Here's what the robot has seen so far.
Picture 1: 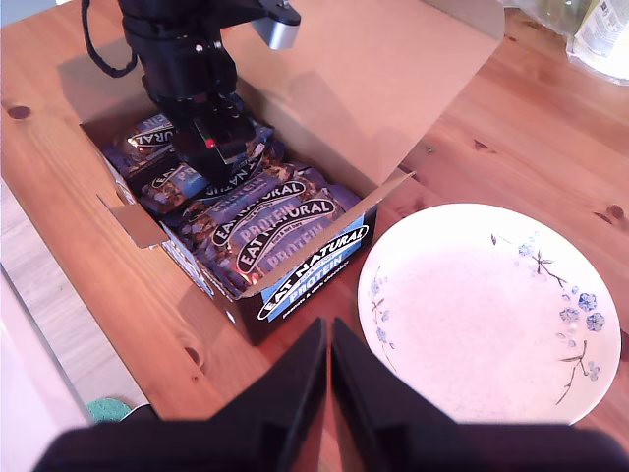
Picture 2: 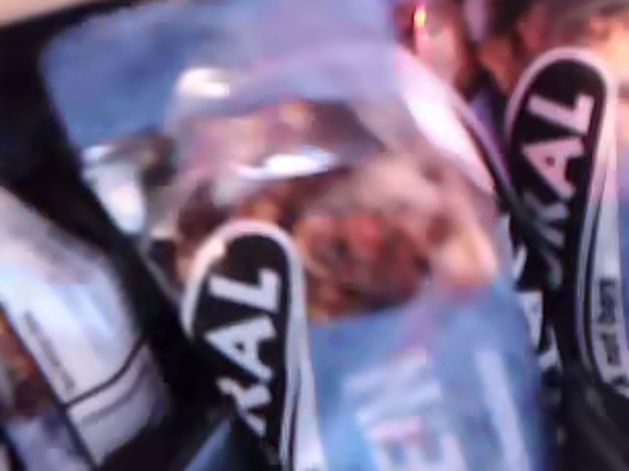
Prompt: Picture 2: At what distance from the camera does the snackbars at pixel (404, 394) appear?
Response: around 11.2 cm

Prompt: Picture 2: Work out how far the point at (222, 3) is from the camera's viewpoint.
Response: around 10.4 cm

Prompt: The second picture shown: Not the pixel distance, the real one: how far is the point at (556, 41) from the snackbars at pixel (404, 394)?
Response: around 4.7 cm

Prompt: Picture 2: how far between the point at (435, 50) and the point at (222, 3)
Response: around 2.7 cm

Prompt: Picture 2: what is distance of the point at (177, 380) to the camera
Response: around 12.0 cm

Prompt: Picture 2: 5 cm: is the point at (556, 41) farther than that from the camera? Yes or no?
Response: yes

